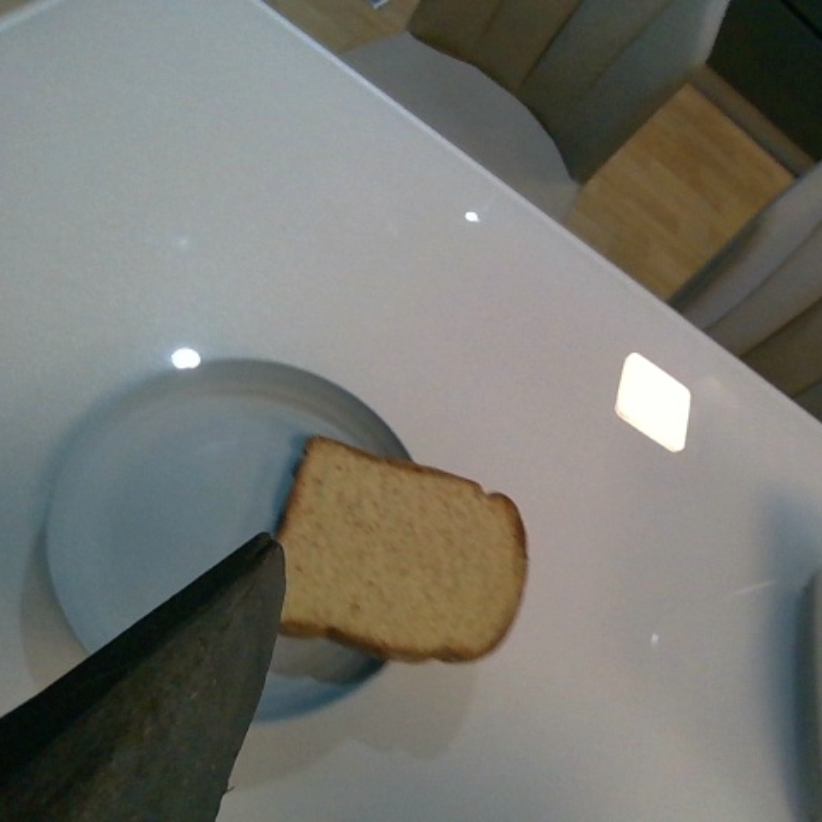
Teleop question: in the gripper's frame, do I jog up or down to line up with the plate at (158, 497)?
down

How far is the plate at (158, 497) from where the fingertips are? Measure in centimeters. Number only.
31.1

